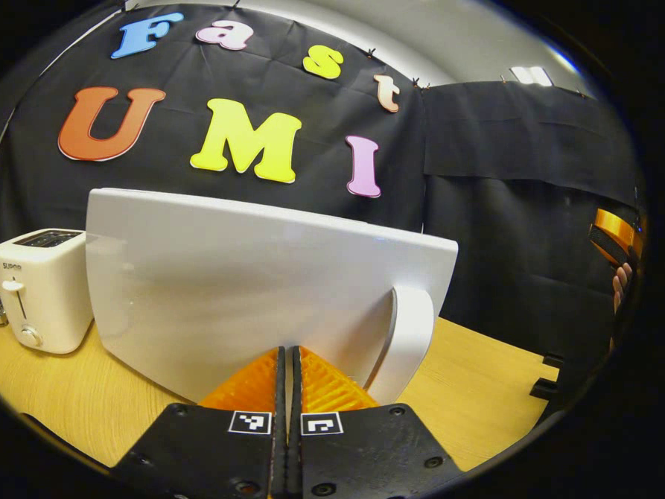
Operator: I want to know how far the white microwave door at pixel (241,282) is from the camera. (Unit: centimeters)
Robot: 13.5 centimetres
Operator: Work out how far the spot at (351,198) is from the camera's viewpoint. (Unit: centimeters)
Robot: 92.4 centimetres
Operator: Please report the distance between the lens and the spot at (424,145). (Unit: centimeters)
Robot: 112.4 centimetres
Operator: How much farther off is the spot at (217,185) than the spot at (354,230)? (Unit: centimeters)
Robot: 49.1 centimetres
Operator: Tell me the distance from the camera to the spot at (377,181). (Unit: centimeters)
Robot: 98.7 centimetres
